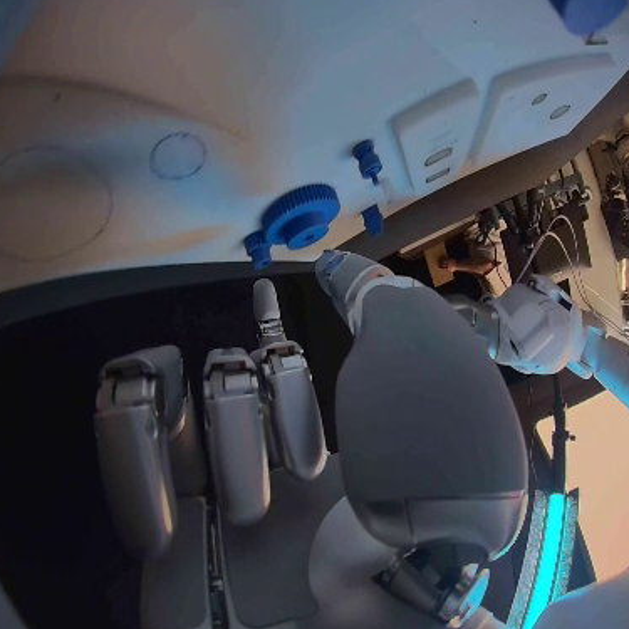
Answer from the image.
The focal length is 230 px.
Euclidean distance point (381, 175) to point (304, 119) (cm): 10
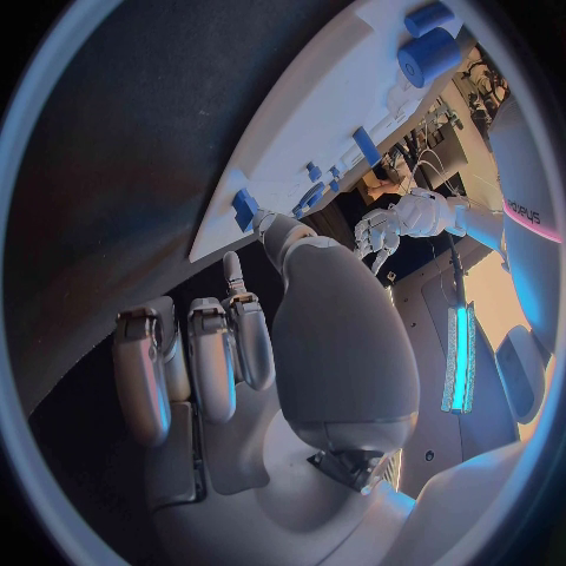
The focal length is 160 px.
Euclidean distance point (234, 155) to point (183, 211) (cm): 5
